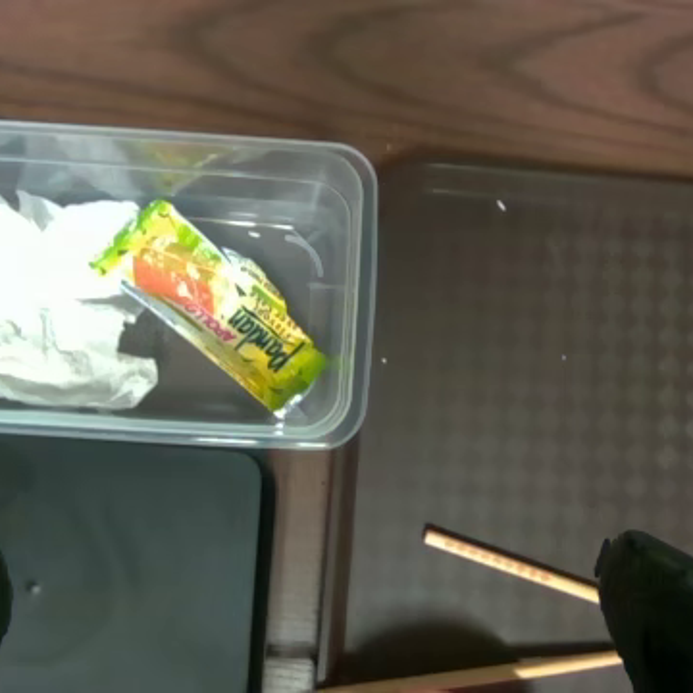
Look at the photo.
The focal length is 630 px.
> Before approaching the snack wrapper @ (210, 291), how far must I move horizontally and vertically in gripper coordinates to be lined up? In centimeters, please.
Left by 4.9 cm, down by 5.3 cm
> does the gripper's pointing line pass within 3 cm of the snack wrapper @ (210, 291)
No
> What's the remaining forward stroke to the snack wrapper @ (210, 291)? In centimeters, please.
25.6 cm
